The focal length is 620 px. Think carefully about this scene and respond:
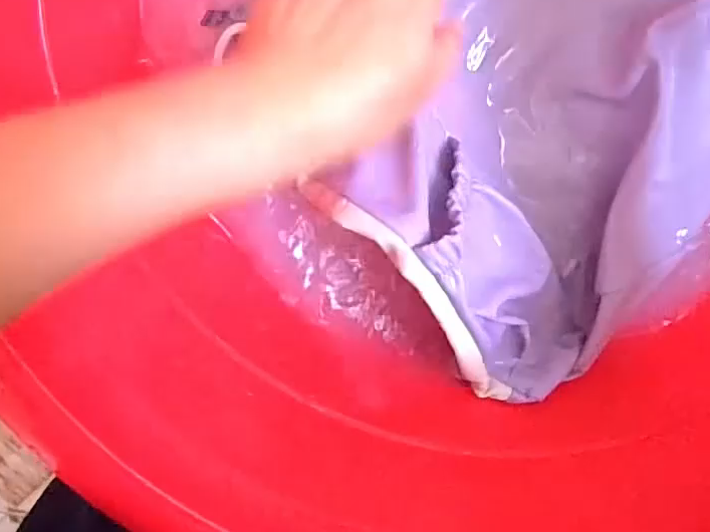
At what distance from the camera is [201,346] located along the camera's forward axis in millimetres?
311

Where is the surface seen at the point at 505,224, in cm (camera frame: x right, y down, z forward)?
(9.1, -2.5, 36.6)

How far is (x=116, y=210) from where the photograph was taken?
0.631 ft

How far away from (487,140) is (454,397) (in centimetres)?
16.4

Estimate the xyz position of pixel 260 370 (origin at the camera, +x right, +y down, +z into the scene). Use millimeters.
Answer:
(-51, 57, 332)

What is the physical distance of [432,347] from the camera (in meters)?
0.415

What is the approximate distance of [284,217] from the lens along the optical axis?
1.242 ft

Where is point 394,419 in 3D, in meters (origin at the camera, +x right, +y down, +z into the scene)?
(0.023, 0.091, 0.357)

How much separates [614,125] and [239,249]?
254mm

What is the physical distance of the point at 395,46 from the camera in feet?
0.714

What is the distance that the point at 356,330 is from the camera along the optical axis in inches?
15.91

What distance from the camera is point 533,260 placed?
0.377m

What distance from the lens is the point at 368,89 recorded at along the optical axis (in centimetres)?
21.6

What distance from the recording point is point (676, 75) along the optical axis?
341mm
